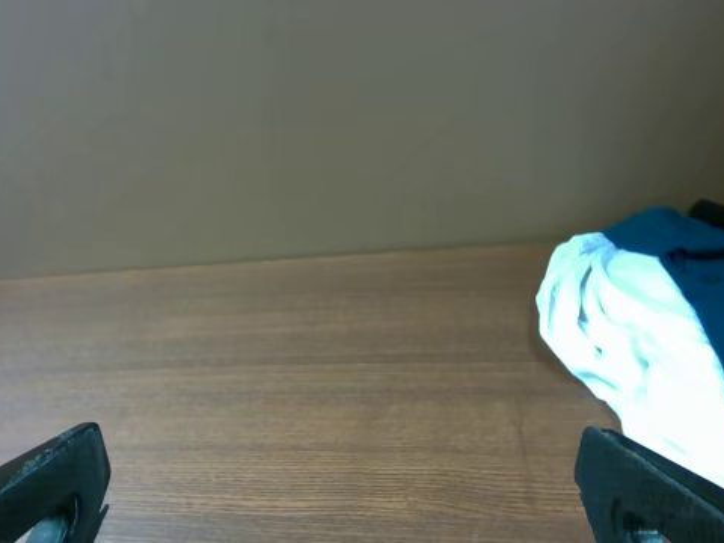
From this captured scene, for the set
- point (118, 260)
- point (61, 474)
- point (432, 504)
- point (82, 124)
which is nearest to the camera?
point (61, 474)

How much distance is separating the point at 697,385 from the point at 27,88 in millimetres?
710

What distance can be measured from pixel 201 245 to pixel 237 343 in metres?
0.22

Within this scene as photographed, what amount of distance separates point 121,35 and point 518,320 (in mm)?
508

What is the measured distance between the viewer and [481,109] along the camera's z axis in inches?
21.13

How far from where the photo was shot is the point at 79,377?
1.474ft

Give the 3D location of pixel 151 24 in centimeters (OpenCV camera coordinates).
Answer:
(-22.4, -26.3, 51.2)

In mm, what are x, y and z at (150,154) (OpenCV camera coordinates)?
(-256, -141, 584)

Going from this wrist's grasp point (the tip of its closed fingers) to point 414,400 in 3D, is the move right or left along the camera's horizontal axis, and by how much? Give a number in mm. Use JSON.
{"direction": "right", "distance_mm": 42}

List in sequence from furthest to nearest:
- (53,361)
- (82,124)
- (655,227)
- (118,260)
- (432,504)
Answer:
(118,260), (82,124), (655,227), (53,361), (432,504)

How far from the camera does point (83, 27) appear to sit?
0.52 metres

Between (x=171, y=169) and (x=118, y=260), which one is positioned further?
(x=118, y=260)

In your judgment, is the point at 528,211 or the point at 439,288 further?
the point at 528,211

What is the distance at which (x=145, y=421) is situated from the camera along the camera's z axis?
1.264 feet

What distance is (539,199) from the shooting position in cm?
58.5

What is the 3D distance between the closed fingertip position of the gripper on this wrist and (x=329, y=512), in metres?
0.23

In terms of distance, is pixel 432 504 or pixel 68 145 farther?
pixel 68 145

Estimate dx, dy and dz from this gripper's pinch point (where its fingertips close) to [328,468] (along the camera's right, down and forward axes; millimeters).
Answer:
(-21, 97, 231)

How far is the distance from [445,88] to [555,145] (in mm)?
141

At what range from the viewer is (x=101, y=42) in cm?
52.3

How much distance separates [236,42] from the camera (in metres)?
0.52

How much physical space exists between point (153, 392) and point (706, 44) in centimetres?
62.8

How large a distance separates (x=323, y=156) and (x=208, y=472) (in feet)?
1.21

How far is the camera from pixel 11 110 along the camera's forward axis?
1.857 ft

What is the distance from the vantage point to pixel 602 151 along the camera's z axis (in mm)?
553

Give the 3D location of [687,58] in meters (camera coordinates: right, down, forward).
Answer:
(0.332, -0.218, 0.500)

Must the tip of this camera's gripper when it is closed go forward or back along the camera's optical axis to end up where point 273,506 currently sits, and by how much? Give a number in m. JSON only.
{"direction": "forward", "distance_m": 0.208}
